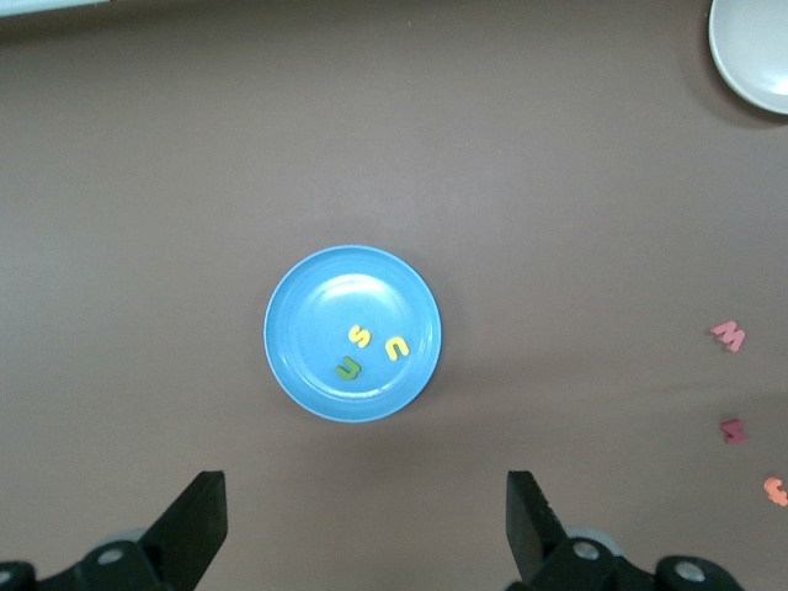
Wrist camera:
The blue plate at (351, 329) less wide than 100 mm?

No.

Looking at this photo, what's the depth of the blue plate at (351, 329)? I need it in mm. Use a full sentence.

The distance between the lens and the blue plate at (351, 329) is 549 mm.

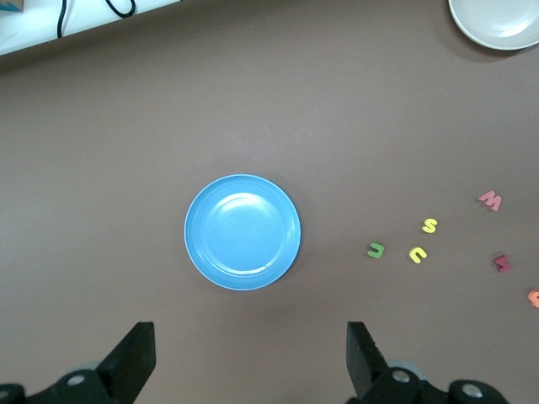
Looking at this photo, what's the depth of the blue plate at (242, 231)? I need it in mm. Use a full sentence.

The distance between the lens and the blue plate at (242, 231) is 570 mm.

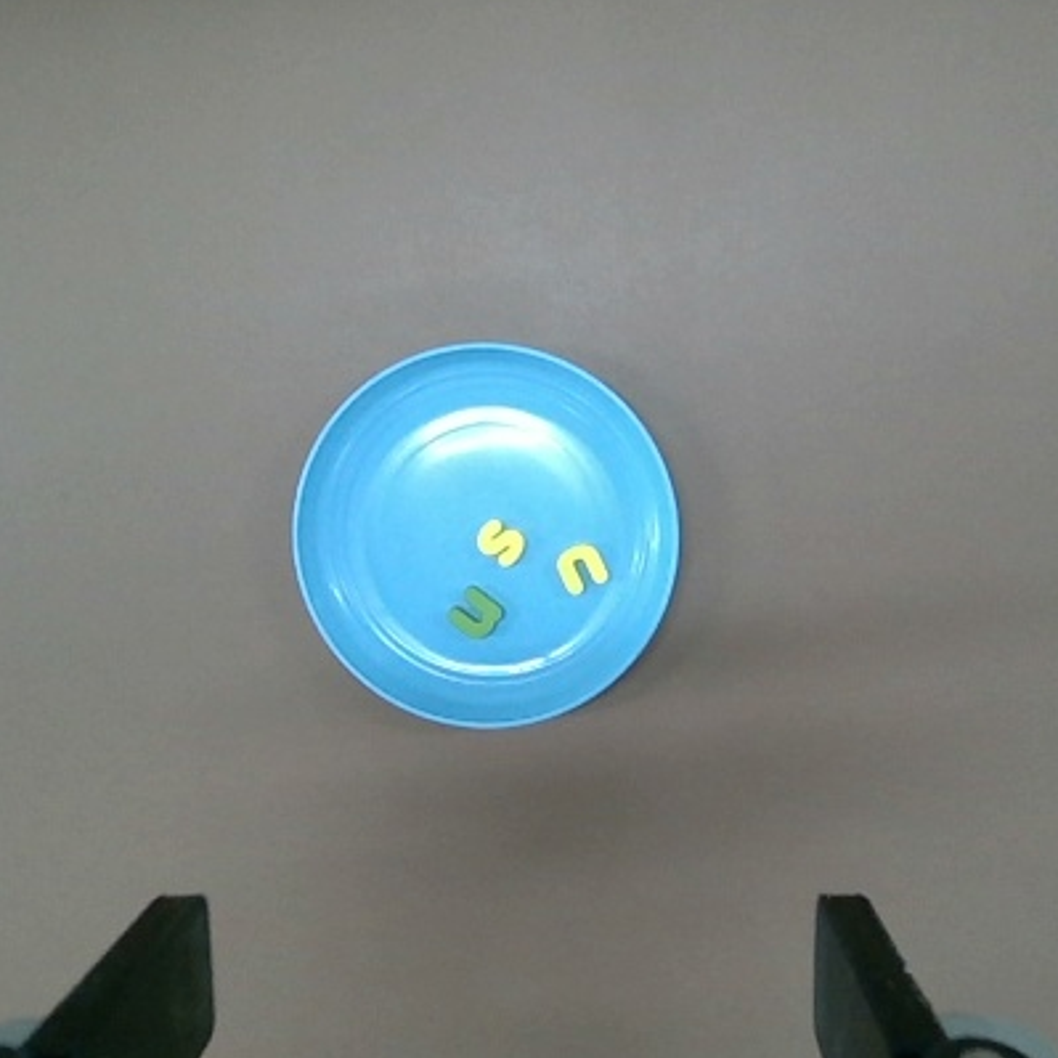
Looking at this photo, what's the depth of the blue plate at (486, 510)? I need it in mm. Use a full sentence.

The distance between the lens and the blue plate at (486, 510) is 544 mm.

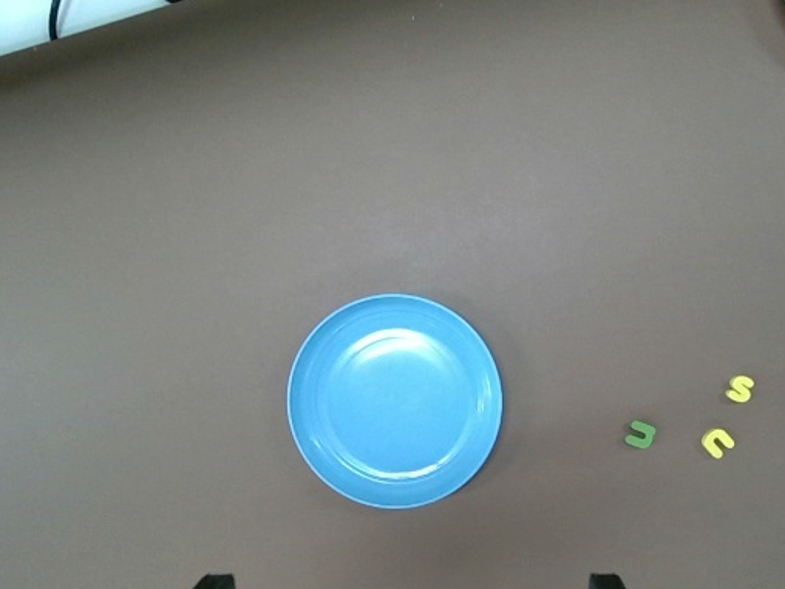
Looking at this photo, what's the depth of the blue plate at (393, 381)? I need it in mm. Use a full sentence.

The distance between the lens and the blue plate at (393, 381) is 567 mm.

